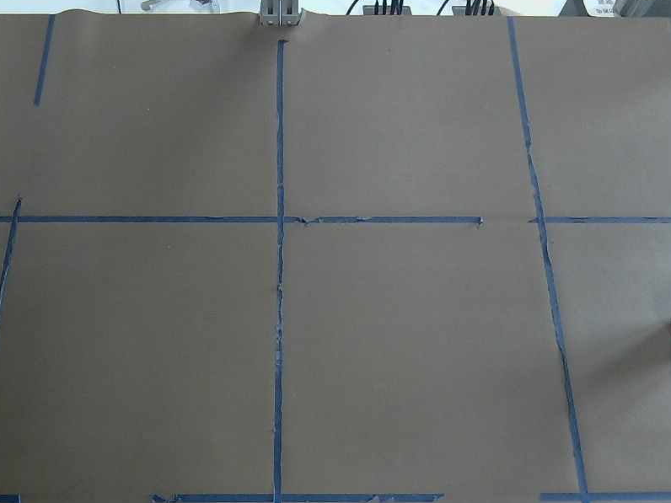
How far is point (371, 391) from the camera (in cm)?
80.4
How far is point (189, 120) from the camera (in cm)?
96.4
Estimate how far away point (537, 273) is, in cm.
86.7
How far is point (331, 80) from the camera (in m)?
0.988
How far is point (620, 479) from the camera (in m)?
0.766
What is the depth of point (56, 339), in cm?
82.6
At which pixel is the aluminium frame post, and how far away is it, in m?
(279, 5), 0.991 m
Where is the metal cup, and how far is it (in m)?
(628, 2), 1.076 m
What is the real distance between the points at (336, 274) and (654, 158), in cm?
54.9
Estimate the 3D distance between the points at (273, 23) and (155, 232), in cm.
43.2
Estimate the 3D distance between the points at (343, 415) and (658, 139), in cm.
68.3
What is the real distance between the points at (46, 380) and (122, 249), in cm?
21.5
